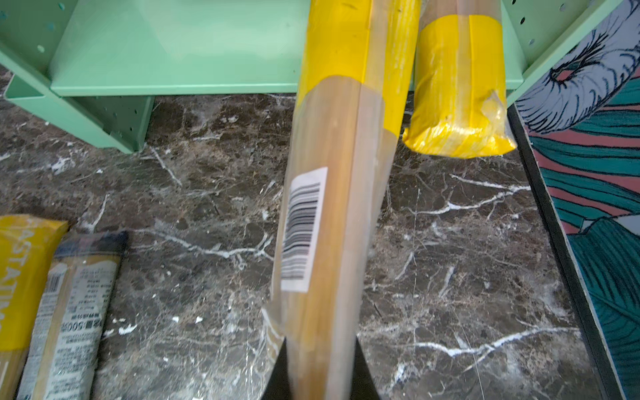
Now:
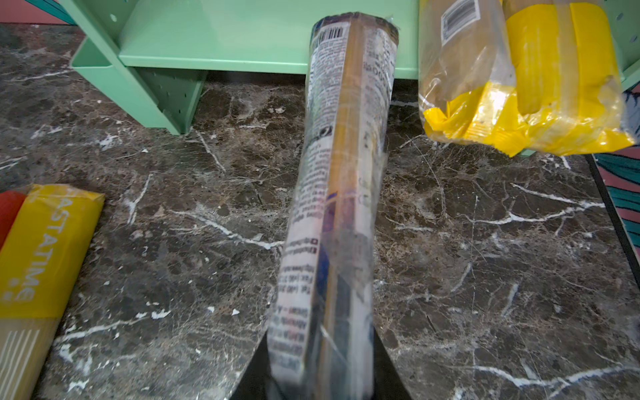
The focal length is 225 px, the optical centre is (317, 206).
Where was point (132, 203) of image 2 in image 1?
[91, 225]
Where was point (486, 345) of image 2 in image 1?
[425, 324]
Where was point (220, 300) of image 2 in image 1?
[184, 310]
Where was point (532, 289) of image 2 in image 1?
[465, 270]
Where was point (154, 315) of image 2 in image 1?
[121, 331]
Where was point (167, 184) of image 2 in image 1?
[124, 203]
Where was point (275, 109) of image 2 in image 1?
[228, 118]
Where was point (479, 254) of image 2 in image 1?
[420, 243]
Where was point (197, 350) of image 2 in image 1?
[165, 358]
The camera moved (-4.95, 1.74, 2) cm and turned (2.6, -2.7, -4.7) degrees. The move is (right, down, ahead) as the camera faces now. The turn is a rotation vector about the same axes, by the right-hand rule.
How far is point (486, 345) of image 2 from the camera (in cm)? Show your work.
Match in image 1: (425, 324)
Lens distortion: small, but non-square pixels can throw off triangulation
Depth by eye ≈ 24.1 cm
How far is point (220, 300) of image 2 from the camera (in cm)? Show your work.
Match in image 1: (184, 310)
Lens distortion: small, but non-square pixels can throw off triangulation
Depth by eye ≈ 25.9 cm
